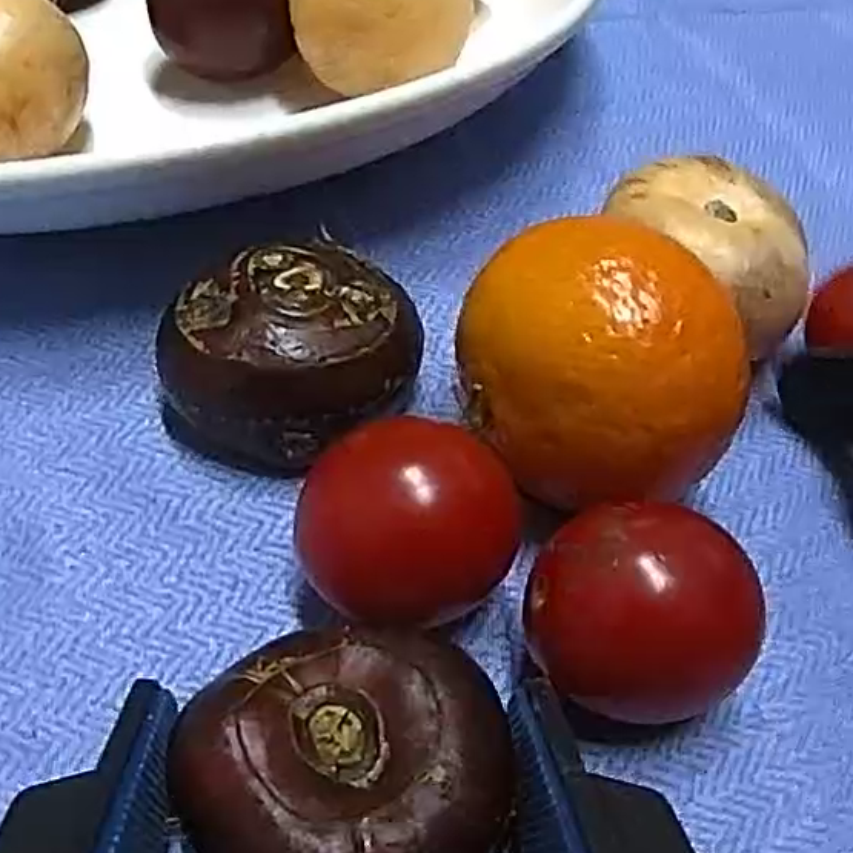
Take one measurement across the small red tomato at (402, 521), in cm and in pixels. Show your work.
True size ≈ 3.0 cm
Endpoints: (294, 521), (520, 521)
Size in the image = 520 - 294 = 226 px
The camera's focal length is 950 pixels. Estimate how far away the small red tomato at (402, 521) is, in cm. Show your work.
Depth = focal length * true size / size in the image = 950 * 3.0 / 226 = 12.6 cm
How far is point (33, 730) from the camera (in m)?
0.126
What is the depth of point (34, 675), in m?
0.131
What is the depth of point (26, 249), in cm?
18.5
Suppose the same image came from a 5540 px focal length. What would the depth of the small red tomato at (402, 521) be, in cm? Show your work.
Depth = focal length * true size / size in the image = 5540 * 3.0 / 226 = 73.5 cm
